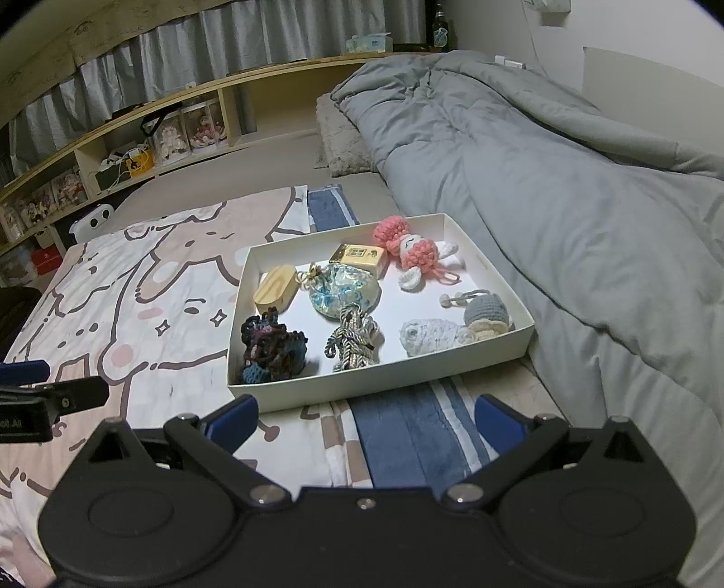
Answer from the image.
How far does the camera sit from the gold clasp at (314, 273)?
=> About 44.4 cm
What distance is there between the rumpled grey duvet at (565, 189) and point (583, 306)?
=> About 18.2 cm
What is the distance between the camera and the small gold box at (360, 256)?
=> About 47.5 cm
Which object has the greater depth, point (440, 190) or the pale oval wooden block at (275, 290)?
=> Point (440, 190)
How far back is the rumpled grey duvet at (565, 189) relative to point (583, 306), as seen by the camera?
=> About 8.4 cm
